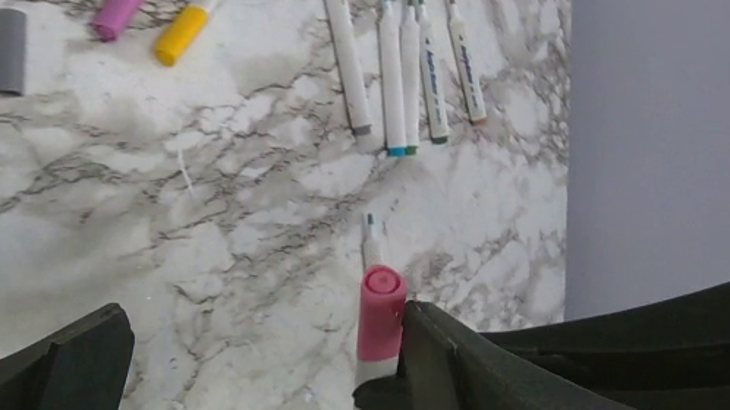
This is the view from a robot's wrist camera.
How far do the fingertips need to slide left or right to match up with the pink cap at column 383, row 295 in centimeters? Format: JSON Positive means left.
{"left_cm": -3.0}
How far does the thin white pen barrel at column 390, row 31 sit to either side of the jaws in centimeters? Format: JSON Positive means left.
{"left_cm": -7.7}
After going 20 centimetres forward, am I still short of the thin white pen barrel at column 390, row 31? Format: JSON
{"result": true}
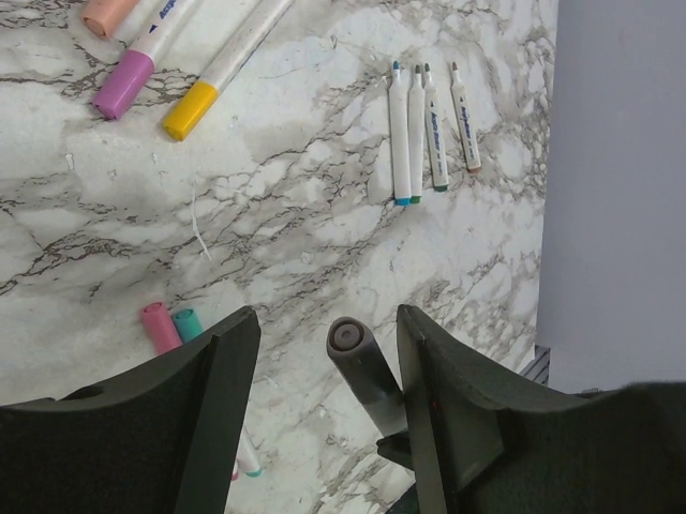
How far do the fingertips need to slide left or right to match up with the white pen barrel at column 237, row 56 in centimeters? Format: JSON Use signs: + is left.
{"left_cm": 4.8}
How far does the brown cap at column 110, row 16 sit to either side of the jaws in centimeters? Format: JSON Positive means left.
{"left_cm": 8.9}
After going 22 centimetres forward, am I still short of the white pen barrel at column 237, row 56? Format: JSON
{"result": false}
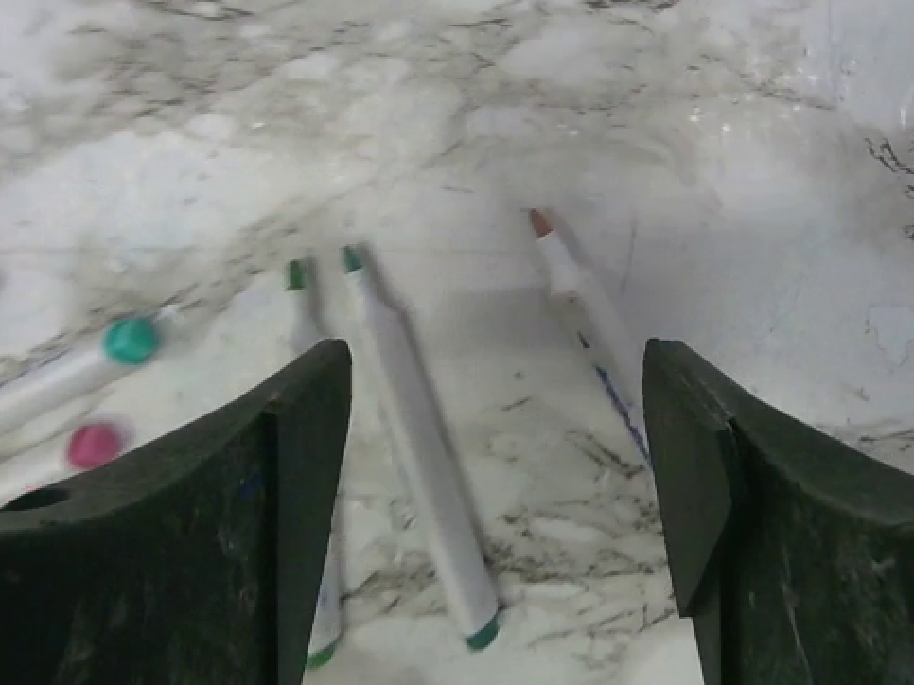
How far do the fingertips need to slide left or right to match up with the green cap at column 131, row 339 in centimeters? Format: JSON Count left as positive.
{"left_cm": 9.6}
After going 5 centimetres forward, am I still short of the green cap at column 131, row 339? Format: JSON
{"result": false}
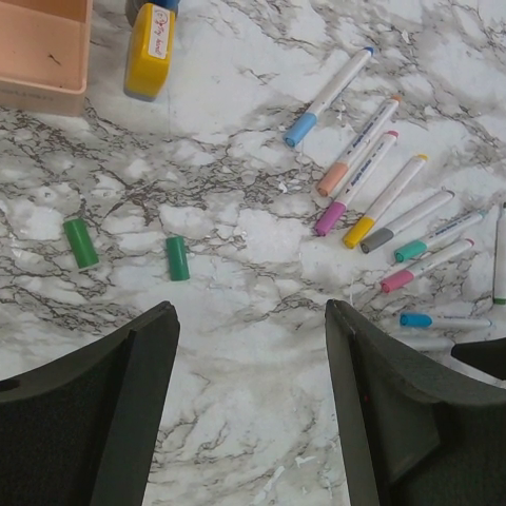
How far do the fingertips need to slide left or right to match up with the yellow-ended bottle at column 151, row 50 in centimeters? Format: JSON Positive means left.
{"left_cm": 5.9}
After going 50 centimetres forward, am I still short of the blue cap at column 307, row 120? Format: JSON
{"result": false}
